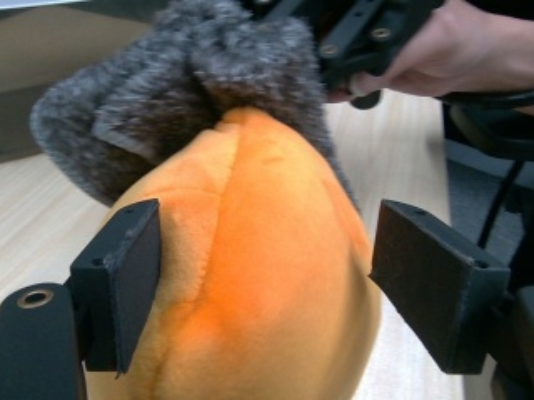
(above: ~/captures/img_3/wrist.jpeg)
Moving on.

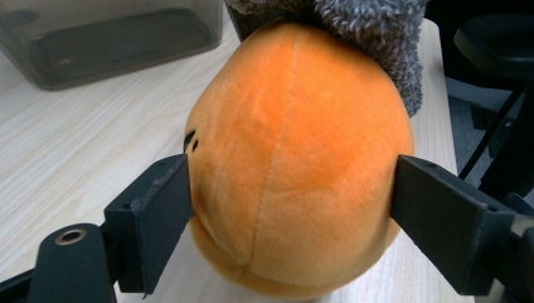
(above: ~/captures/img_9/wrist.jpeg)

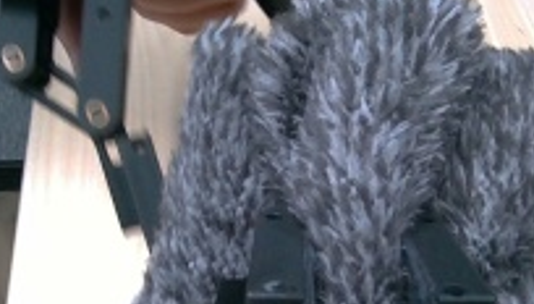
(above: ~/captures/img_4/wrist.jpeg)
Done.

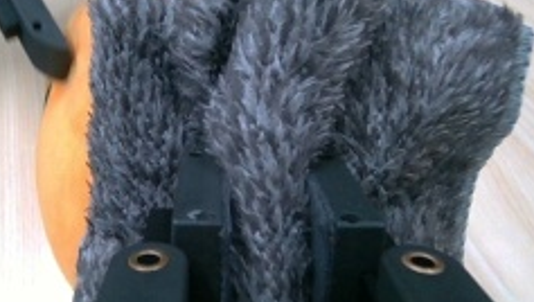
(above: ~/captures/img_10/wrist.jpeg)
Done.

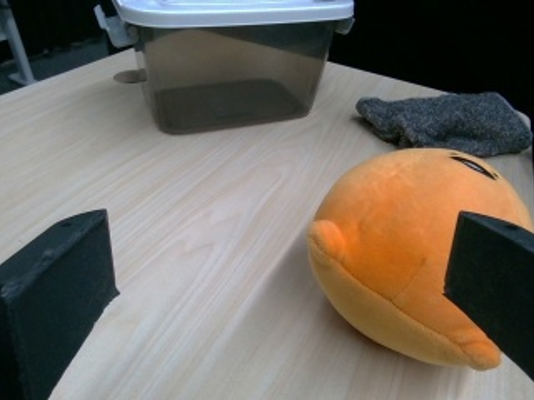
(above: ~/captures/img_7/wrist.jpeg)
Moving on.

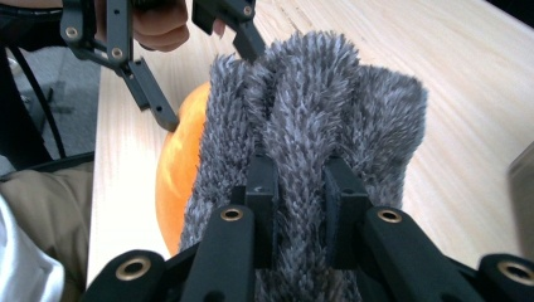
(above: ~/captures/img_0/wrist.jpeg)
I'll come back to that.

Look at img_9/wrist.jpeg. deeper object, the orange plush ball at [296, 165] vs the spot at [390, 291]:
spot at [390, 291]
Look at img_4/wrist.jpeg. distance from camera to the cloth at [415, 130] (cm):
8.2
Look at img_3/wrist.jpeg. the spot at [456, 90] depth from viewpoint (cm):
26.4
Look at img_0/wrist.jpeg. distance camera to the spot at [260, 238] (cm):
7.5
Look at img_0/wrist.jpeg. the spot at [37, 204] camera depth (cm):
30.5
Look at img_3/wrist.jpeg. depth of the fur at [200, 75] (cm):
12.1
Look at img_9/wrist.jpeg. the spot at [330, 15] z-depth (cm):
8.8
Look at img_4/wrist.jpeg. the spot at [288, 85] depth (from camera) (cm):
8.8
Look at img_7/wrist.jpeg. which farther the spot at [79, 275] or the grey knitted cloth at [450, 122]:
grey knitted cloth at [450, 122]
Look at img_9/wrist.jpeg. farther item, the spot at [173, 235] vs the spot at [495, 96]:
spot at [495, 96]
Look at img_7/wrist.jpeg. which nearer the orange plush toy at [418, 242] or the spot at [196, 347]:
orange plush toy at [418, 242]
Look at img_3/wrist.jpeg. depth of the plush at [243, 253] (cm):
10.3
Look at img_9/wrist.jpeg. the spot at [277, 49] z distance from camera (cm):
9.1
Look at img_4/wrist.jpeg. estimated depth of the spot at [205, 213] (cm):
9.3
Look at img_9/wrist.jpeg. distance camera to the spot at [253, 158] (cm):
8.2
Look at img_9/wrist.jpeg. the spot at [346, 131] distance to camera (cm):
8.3
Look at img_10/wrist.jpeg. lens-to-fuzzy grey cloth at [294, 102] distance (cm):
8.8
